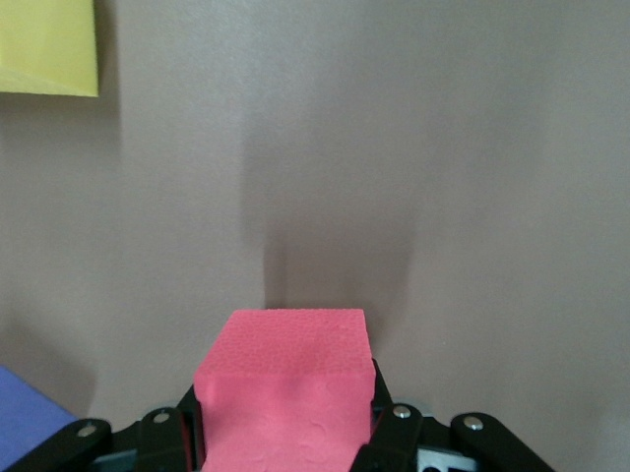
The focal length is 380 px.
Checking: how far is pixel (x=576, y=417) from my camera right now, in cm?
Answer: 22.1 cm.
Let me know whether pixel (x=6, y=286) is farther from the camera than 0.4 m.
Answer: Nope.
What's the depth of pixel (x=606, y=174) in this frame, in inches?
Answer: 7.6 in.
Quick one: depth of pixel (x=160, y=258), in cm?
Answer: 20.6 cm.
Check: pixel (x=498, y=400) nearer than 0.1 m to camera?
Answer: Nope.
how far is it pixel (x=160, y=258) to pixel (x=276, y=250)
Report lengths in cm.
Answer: 6.3 cm.
